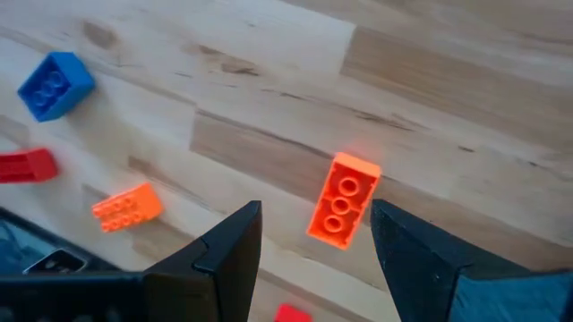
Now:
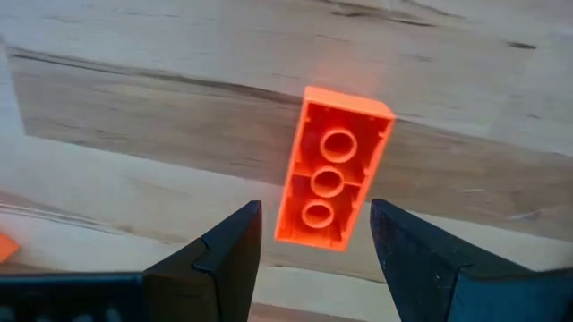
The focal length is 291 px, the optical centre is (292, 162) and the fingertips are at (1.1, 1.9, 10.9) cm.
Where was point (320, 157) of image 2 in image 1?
[338, 191]
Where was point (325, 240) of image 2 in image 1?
[336, 241]
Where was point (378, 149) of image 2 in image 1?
[370, 193]
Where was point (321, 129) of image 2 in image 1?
[341, 176]
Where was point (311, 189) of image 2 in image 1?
[331, 208]
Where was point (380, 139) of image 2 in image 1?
[371, 187]
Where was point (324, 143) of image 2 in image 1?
[341, 184]
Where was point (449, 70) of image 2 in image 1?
[422, 155]
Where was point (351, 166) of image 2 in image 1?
[355, 199]
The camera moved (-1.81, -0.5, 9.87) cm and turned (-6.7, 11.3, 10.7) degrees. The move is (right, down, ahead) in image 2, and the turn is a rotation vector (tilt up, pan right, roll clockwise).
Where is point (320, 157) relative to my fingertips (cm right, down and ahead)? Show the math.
In image 1: (338, 191)
Lens distortion: small
Without the rotation = (338, 191) rotated by (6.7, -11.3, -10.7) degrees = (282, 153)
Disparity in x = 282 − 320 = -38 px
Pixels from centre = 282 − 292 = -10 px
Depth = (focal length × move right − pixels from centre × move ahead) / disparity = (291 × (-1.81) − (-10) × 9.87) / (-38) = (-526.71 − (-98.7)) / (-38) = -428.01 / (-38) = 11.3 cm
Right of the camera = (x − centre x) × depth / focal length = (320 − 292) × 11.3 / 291 = 1.1 cm
Down from the camera = (y − centre y) × depth / focal length = (157 − 162) × 11.3 / 291 = -0.2 cm
Offset = (right, down, depth) − fingertips = (1.1, -0.2, 11.3) − (1.1, 1.9, 10.9) = (0.0, -2.1, 0.4) cm
Between the fingers? maybe
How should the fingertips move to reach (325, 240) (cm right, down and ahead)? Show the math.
In image 1: (336, 241)
Lens distortion: small
Without the rotation = (336, 241) rotated by (6.7, -11.3, -10.7) degrees = (288, 201)
Disparity in y = 201 − 240 = -39 px
Pixels from centre = 201 − 162 = 39 px
Depth = (focal length × move down − pixels from centre × move ahead) / disparity = (291 × (-0.5) − 39 × 9.87) / (-39) = (-145.5 − 384.93) / (-39) = -530.43 / (-39) = 13.6 cm
Right of the camera = (x − centre x) × depth / focal length = (325 − 292) × 13.6 / 291 = 1.5 cm
Down from the camera = (y − centre y) × depth / focal length = (240 − 162) × 13.6 / 291 = 3.6 cm
Offset = (right, down, depth) − fingertips = (1.5, 3.6, 13.6) − (1.1, 1.9, 10.9) = (0.4, 1.7, 2.7) cm
Between the fingers? no
